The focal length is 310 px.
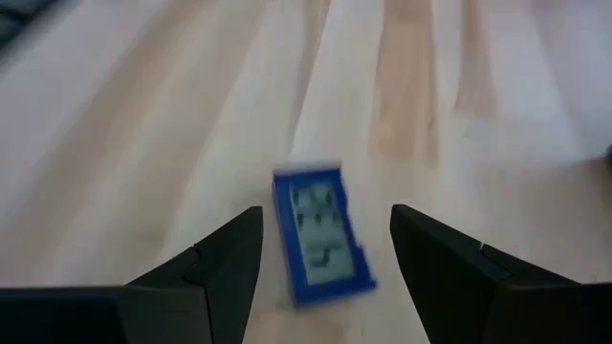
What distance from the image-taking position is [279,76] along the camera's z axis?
0.21 metres

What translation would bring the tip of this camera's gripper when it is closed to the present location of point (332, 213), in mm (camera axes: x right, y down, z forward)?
(3, 1, 40)

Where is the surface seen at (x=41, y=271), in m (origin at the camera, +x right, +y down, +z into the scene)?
(-0.116, 0.044, 0.136)

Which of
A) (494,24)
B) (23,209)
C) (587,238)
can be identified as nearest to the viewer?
(23,209)

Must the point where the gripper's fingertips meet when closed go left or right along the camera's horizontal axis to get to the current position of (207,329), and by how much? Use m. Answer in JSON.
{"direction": "left", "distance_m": 0.030}

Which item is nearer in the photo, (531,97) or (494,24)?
(531,97)

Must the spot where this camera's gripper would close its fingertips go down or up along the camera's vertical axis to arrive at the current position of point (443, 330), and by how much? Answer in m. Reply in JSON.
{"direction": "down", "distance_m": 0.020}

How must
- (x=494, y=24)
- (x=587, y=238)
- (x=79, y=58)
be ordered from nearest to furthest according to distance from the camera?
1. (x=587, y=238)
2. (x=79, y=58)
3. (x=494, y=24)

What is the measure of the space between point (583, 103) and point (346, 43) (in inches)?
7.17

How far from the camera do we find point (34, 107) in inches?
7.20

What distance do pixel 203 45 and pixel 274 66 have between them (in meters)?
0.06

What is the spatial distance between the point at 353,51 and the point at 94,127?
0.597ft

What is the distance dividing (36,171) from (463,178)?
236mm

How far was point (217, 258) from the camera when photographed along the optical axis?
0.07m

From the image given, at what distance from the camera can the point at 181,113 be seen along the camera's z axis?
190 mm

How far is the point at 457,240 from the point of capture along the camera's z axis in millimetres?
77

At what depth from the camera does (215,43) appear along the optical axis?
0.23 meters

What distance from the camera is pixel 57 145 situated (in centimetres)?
17.0

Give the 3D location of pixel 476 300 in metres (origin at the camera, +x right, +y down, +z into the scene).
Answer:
(0.035, 0.026, 0.063)

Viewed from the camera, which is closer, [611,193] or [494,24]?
[611,193]

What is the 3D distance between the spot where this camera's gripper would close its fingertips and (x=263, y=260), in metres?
0.06

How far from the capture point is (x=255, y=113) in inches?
7.69

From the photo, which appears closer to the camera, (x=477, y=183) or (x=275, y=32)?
(x=477, y=183)

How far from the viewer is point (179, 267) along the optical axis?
0.07m

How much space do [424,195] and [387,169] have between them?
0.97 inches

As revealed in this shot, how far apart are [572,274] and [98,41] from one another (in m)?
0.32

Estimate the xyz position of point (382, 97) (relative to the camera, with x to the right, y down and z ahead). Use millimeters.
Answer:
(53, -51, 213)
